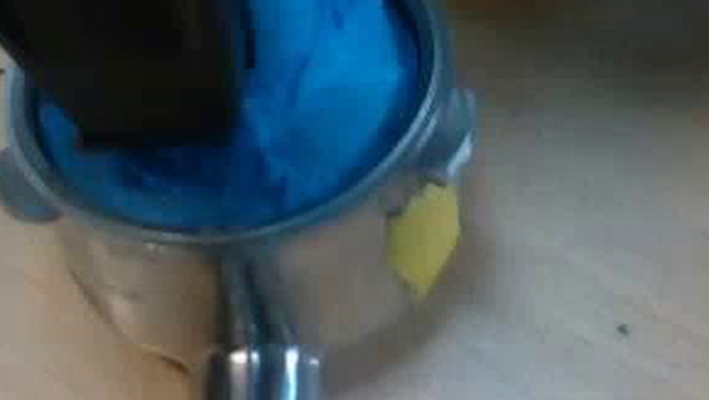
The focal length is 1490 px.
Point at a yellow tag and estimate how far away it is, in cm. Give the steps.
Position in the image: (423, 234)
Edge pixels: (400, 274), (450, 186)
Size in pixels = √((450 − 400)² + (274 − 186)²) = 101 px
Real size ≈ 1.4 cm
Depth = focal length × real size / size in pixels = 1490 × 1.4 / 101 = 20.7 cm
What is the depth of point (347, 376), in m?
0.214
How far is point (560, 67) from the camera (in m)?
0.245
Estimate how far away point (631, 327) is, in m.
0.218
